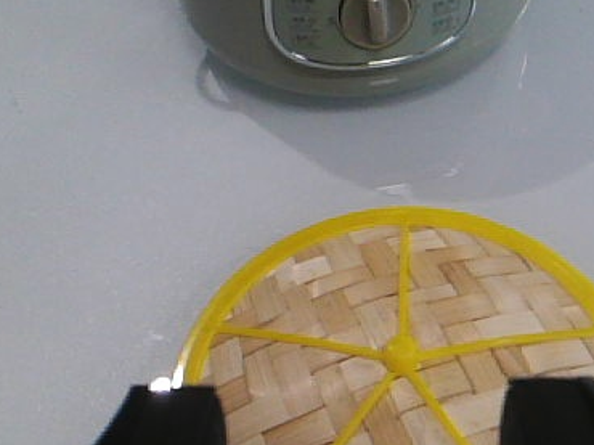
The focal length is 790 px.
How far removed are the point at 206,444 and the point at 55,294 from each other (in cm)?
36.9

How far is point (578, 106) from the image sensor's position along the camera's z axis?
19.64 inches

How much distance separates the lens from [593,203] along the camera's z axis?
0.448 metres

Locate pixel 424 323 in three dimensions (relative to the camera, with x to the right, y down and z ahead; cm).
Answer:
(6.0, 4.7, 36.7)

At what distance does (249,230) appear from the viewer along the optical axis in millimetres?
462

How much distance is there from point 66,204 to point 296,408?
0.214 metres

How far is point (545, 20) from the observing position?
21.98 inches

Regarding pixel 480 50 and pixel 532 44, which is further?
pixel 532 44

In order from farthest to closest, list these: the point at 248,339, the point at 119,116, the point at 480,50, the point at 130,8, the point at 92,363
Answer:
the point at 130,8
the point at 119,116
the point at 480,50
the point at 92,363
the point at 248,339

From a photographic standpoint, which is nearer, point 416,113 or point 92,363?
point 92,363

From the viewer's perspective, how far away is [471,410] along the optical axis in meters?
0.340

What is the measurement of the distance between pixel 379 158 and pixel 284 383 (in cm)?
17.7

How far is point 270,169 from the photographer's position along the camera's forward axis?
49.1 centimetres

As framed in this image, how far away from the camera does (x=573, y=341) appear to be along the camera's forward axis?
1.193 feet

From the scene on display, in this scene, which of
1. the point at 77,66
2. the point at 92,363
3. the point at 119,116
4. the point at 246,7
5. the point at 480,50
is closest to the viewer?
the point at 92,363

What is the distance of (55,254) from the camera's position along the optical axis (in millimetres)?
465

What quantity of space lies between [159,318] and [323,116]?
6.88 inches

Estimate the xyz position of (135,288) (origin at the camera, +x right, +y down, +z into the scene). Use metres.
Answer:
(-0.089, 0.036, 0.443)

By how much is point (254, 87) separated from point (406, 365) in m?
0.259

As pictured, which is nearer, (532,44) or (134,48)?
(532,44)

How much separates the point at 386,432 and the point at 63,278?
8.34 inches

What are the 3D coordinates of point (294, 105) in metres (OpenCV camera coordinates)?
(-0.001, -0.078, 0.526)

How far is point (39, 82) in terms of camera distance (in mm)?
567
